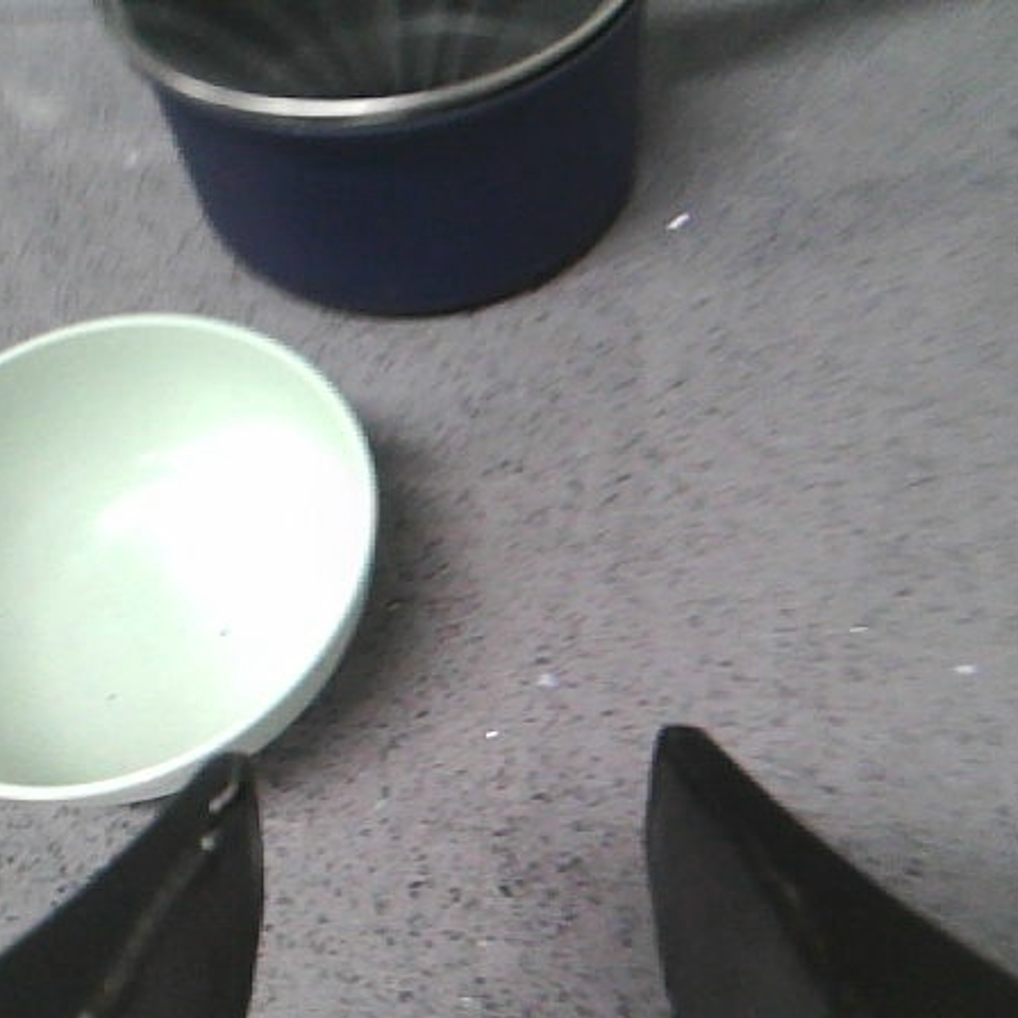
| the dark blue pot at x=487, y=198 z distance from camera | 33 centimeters |
